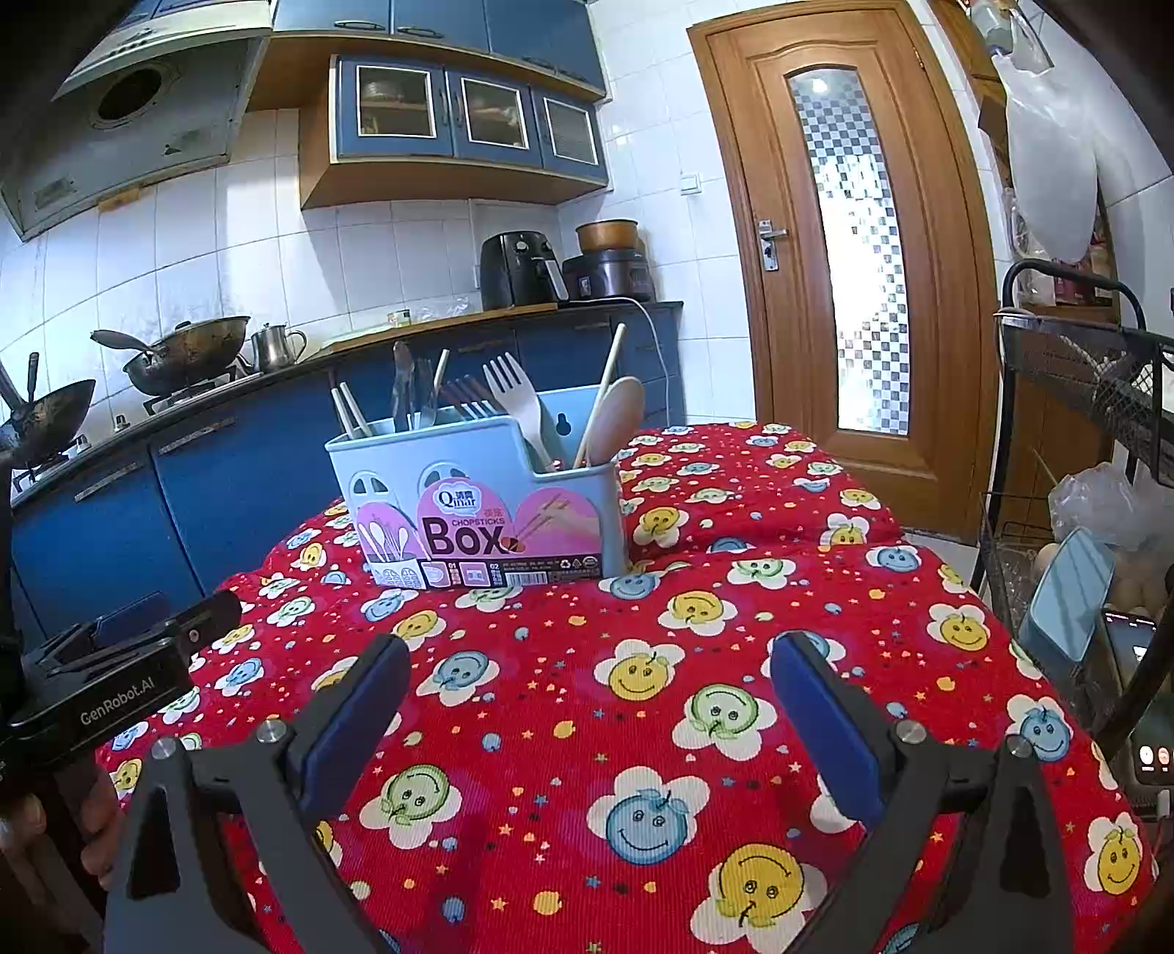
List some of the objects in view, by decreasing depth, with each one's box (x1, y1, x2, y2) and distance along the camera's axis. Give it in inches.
1. black rice cooker: [562, 249, 655, 302]; 55.0 in
2. black air fryer: [480, 232, 568, 310]; 47.7 in
3. metal kettle: [249, 324, 308, 374]; 35.9 in
4. silver fork: [483, 352, 553, 473]; 11.4 in
5. light blue chopsticks box: [325, 387, 627, 589]; 10.2 in
6. wooden spoon: [584, 376, 645, 466]; 8.6 in

